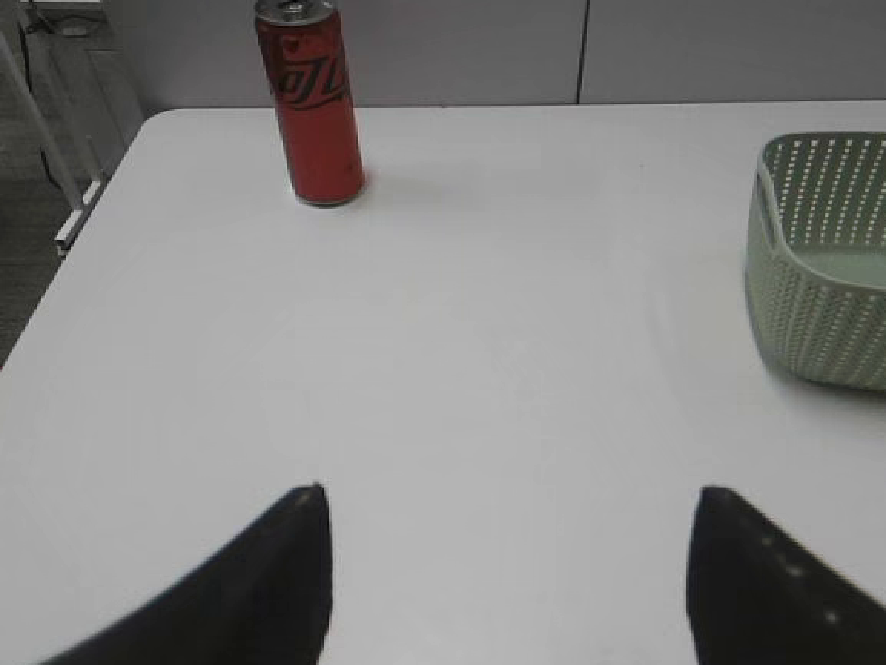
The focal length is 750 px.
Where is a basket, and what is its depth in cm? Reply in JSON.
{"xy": [865, 231], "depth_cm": 55.7}
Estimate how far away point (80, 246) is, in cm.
56.7
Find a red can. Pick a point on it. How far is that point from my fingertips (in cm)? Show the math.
Where the fingertips would meet: pixel (505, 539), depth: about 12.0 cm
Red can: pixel (298, 28), depth: about 50.5 cm
Ahead = object depth - fingertip depth = 50.5 - 12.0 = 38.5 cm
Right of the fingertips: about -13.0 cm
Down from the fingertips: about -23.9 cm
Total distance = sqrt(ahead^2 + right^2 + down^2) = sqrt(38.5^2 + (-13.0)^2 + (-23.9)^2) = 47.1 cm
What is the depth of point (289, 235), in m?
0.577
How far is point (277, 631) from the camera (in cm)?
9.6
